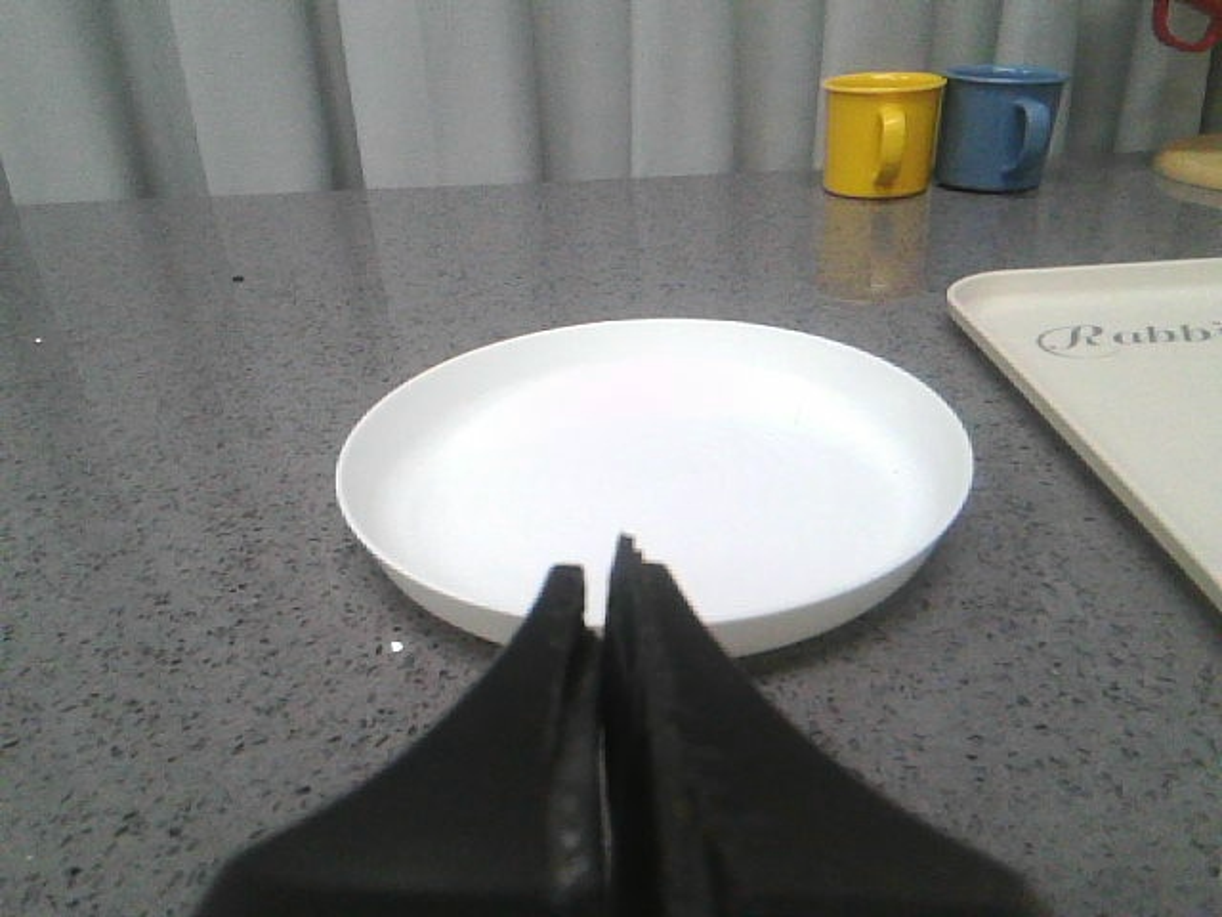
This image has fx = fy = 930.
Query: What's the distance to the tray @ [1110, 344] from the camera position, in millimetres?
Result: It's about 366 mm away.
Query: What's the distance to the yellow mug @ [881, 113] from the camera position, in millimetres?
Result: It's about 568 mm away.
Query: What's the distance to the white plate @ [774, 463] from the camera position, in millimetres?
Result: It's about 298 mm away.
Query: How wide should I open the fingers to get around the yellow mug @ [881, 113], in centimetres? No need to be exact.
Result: Something like 7 cm.
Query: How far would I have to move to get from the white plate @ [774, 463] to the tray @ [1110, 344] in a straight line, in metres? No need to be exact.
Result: Straight line: 0.16 m.
